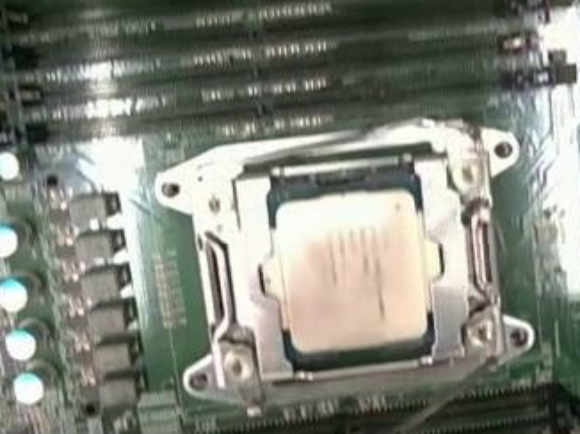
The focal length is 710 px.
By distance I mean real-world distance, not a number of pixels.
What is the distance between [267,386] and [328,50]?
98 mm

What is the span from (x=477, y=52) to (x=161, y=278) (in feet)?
0.361

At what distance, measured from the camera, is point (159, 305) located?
0.207m

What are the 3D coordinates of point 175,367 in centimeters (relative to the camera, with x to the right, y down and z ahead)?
(-3.3, 4.3, 21.0)

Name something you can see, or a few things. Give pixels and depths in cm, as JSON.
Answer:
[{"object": "socket", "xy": [347, 267], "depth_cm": 19.7}]

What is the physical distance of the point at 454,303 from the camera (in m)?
0.198

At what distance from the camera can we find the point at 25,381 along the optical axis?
202 mm

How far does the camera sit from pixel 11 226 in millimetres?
198

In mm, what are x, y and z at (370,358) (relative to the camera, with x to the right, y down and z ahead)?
(23, 41, 202)

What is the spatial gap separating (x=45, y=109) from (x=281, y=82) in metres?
0.064

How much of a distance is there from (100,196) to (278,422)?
8.3 cm

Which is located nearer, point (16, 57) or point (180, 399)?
point (16, 57)

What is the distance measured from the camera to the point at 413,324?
0.652 feet

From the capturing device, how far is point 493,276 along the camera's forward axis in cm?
19.9

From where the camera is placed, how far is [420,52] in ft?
0.634

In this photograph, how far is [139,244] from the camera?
204 mm
